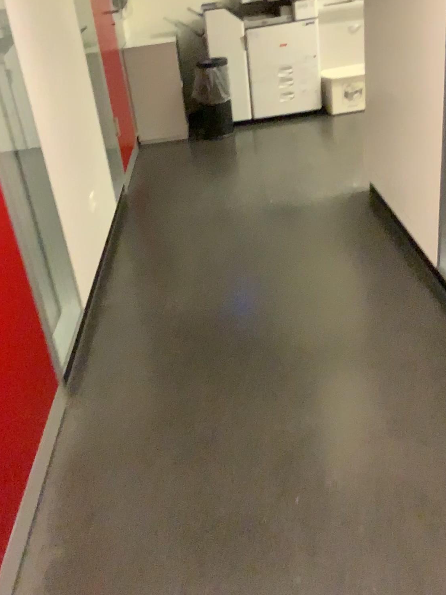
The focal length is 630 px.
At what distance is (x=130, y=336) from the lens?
2.66 metres

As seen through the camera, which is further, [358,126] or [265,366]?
[358,126]

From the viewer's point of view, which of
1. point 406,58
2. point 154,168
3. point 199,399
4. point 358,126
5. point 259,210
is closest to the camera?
point 199,399

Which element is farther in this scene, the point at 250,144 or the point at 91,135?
the point at 250,144

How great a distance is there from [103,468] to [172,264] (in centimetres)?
139

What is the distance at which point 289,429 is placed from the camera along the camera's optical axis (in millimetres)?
2060

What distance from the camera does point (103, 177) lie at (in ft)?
11.8

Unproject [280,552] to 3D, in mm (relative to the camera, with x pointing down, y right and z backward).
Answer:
(650, 146, -1665)

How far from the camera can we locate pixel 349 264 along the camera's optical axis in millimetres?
2993

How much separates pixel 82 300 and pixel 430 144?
154 cm

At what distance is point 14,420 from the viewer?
1806 mm

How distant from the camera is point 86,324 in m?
2.67

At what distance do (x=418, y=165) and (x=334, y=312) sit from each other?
0.69 m

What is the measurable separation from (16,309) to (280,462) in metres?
0.93

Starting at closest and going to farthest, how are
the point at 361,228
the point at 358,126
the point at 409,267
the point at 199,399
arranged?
1. the point at 199,399
2. the point at 409,267
3. the point at 361,228
4. the point at 358,126

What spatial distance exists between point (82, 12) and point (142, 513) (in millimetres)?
3080

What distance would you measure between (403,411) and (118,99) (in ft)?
11.1

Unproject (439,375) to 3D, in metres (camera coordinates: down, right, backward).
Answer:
(0.27, 0.74, -2.22)

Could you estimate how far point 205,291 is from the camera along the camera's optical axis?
9.55ft

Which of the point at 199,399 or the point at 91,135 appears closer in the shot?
the point at 199,399

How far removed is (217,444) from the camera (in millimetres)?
2036

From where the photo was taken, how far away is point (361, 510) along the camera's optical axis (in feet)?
5.76

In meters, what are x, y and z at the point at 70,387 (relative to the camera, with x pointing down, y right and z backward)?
(0.34, -0.57, -2.39)
